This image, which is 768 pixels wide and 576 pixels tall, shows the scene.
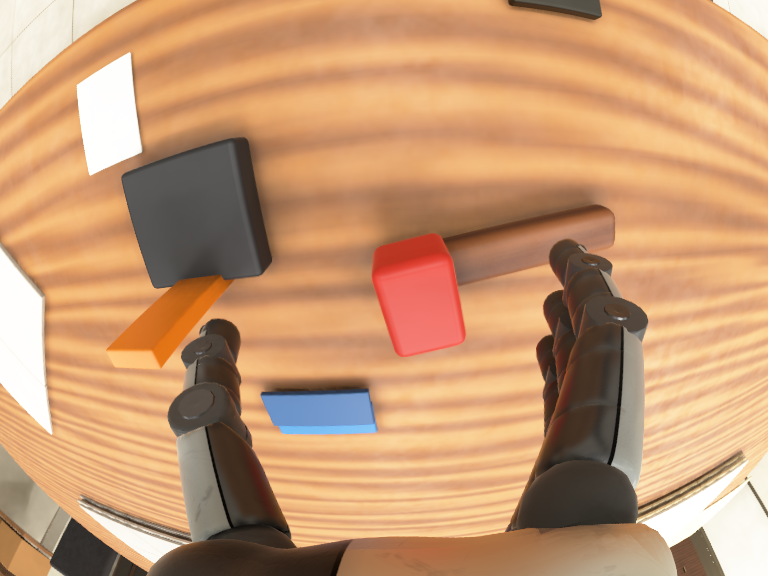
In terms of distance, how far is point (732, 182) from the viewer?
24.3 centimetres

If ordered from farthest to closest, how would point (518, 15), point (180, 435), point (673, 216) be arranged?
point (673, 216), point (518, 15), point (180, 435)

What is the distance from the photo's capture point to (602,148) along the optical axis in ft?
0.810

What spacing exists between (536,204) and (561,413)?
26.7cm

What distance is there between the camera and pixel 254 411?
1.296ft

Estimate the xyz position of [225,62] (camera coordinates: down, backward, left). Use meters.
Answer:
(-0.194, -0.218, 0.136)

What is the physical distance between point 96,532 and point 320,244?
7.626ft

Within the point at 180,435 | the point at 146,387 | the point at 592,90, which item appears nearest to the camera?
the point at 180,435

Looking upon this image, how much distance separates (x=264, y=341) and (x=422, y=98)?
0.285 meters

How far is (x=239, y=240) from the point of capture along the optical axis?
255 millimetres

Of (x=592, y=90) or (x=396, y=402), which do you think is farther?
(x=396, y=402)

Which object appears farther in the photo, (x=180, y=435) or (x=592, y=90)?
(x=592, y=90)

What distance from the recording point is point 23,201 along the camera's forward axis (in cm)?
25.6

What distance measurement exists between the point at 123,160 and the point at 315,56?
22.1 cm

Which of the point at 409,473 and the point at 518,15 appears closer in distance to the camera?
the point at 518,15

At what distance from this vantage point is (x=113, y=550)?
1.215 metres

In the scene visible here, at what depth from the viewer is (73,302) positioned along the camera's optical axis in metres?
0.326

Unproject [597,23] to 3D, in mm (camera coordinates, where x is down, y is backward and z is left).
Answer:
(-243, -191, -196)

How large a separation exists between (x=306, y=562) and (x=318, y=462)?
481mm

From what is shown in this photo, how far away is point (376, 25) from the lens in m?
0.209

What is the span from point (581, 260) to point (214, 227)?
0.261 meters

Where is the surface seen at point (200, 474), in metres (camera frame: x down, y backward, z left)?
(0.043, -0.061, 0.043)

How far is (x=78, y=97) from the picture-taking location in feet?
0.685
